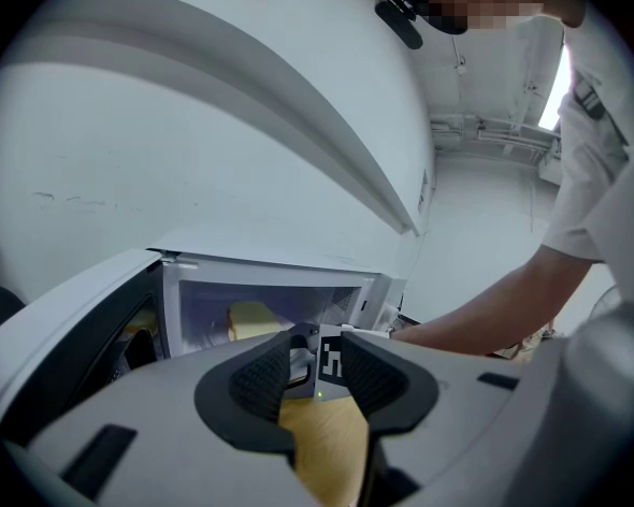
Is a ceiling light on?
Yes, a bright light is on at the upper right.

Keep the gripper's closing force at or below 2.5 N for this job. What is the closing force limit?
2.5 N

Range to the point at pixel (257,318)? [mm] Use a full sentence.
The camera sees the point at pixel (257,318) at a depth of 330mm.

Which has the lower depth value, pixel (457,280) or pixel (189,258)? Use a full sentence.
The nearer to the camera, of pixel (457,280) and pixel (189,258), is pixel (189,258).

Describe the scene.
A gripper with black textured fingers is in front of an open, white, microwave-like appliance with a yellowish item inside. A person in a white short-sleeved top reaches in from the right. Behind them are plain white walls and a ceiling with exposed pipes.

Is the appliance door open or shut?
Open

